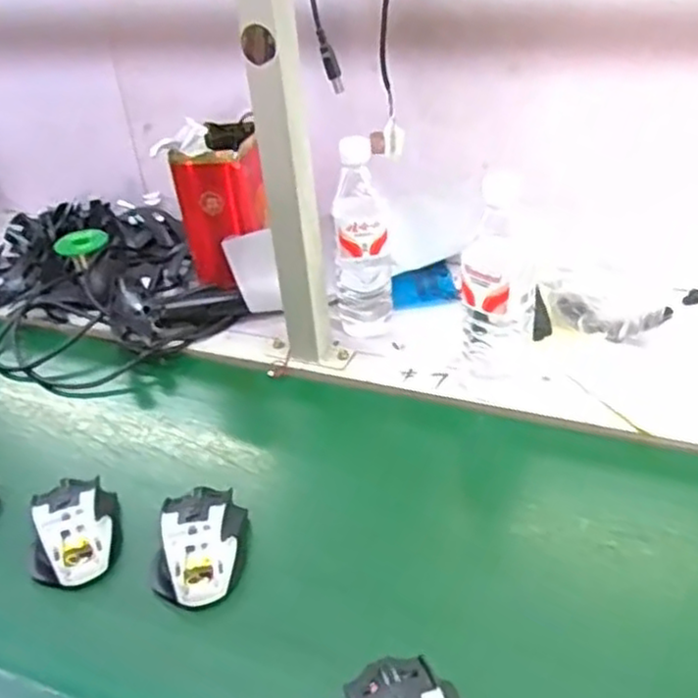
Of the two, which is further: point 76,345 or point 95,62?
point 95,62

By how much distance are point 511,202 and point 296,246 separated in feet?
0.74

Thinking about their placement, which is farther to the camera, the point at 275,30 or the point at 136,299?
the point at 136,299

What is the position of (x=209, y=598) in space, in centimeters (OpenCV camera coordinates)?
(-11.0, 19.6, 57.6)

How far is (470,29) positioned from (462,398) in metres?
0.42

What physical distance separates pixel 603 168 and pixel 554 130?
73 millimetres

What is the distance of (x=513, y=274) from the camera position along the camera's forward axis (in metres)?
0.67

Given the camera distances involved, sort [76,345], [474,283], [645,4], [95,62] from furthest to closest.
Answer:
[95,62]
[76,345]
[645,4]
[474,283]

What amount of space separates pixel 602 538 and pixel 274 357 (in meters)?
0.42

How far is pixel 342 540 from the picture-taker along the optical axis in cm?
91.7

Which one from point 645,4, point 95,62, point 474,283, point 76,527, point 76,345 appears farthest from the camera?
point 95,62

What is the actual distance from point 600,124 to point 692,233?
0.17 m

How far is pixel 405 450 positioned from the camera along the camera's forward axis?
901mm

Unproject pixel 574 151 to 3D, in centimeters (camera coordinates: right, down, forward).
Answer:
(26.5, -23.2, 86.3)

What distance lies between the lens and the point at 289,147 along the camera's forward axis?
694 mm

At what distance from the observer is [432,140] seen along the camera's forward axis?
2.914 feet

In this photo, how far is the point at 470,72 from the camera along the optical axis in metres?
0.85

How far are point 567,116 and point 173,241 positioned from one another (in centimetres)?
55.1

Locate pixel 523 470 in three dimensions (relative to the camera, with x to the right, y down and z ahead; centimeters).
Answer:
(19.9, 13.8, 83.7)

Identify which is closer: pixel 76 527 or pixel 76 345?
pixel 76 527

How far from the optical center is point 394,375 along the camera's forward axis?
798 millimetres

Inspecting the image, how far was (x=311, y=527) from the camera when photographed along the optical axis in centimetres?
91.4

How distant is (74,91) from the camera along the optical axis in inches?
69.82
